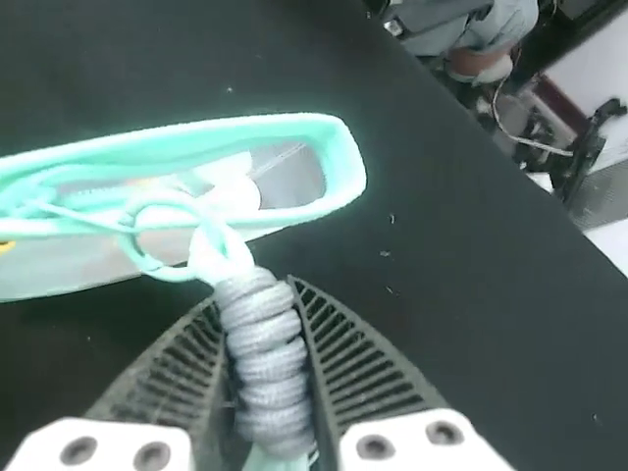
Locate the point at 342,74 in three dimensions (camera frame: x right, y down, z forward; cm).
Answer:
(3.3, -14.9, 42.7)

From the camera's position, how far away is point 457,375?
14.41 inches

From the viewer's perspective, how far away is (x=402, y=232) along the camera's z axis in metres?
0.393

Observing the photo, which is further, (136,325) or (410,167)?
(410,167)

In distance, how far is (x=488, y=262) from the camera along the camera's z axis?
41.2 centimetres

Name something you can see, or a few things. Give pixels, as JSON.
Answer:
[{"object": "zip ring", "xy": [161, 240]}, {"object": "grey braided cord", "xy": [257, 343]}]

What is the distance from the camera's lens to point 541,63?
162.6 cm

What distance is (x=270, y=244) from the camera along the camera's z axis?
1.144 ft

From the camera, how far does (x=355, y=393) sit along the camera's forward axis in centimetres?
8.7

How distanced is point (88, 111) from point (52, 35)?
7.0cm

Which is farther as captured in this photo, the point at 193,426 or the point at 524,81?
the point at 524,81

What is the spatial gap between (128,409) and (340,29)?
1.431 ft

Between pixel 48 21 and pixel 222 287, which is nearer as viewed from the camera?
pixel 222 287

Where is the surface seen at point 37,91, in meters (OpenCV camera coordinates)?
(-0.199, -0.101, 0.328)

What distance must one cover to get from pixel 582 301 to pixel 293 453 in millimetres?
432

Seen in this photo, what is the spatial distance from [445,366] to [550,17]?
5.315ft

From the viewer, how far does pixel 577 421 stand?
38.9 cm

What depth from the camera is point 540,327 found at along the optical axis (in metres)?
0.408
